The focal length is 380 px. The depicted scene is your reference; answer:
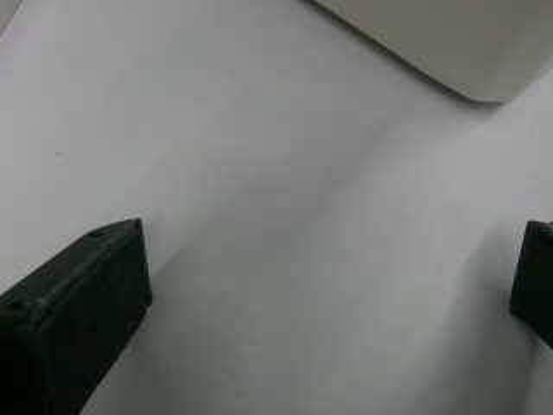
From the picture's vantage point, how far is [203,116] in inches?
4.92

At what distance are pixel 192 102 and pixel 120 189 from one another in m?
0.04

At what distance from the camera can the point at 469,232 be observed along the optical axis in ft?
0.34

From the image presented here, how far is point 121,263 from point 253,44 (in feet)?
0.32

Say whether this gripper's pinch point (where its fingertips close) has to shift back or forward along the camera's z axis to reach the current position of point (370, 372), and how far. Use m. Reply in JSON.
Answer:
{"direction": "back", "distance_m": 0.022}

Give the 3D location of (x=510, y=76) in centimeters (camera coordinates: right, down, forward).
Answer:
(6.6, -3.7, 10.2)

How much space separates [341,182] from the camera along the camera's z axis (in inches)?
4.44

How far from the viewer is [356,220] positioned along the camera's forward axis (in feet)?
0.35

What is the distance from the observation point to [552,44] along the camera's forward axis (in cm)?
9.2

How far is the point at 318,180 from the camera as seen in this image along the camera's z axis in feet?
0.37

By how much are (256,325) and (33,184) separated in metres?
0.08

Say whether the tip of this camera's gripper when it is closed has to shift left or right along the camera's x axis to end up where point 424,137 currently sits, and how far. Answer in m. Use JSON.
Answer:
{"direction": "right", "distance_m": 0.032}

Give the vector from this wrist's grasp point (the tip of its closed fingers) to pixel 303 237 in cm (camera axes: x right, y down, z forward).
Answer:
(-0.8, 0.1, -0.7)

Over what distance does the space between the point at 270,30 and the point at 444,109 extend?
0.07 meters

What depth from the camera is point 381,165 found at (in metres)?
0.12

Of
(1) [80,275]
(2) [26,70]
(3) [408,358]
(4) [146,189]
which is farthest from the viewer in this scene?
(2) [26,70]

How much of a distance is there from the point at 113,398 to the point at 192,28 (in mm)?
124

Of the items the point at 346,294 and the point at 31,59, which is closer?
the point at 346,294

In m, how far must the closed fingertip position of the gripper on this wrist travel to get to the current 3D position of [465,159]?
0.05

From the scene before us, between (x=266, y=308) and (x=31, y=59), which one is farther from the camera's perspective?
(x=31, y=59)

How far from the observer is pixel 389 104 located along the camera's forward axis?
0.408 ft

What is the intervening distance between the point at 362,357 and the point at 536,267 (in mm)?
45

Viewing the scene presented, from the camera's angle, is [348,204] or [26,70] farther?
[26,70]

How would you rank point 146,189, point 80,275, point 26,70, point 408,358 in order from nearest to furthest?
point 80,275, point 408,358, point 146,189, point 26,70

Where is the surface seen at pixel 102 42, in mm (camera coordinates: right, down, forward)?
(-64, -61, 141)

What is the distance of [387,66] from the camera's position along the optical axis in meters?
0.13

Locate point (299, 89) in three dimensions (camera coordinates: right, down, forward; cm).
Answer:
(0.8, -4.1, 12.9)
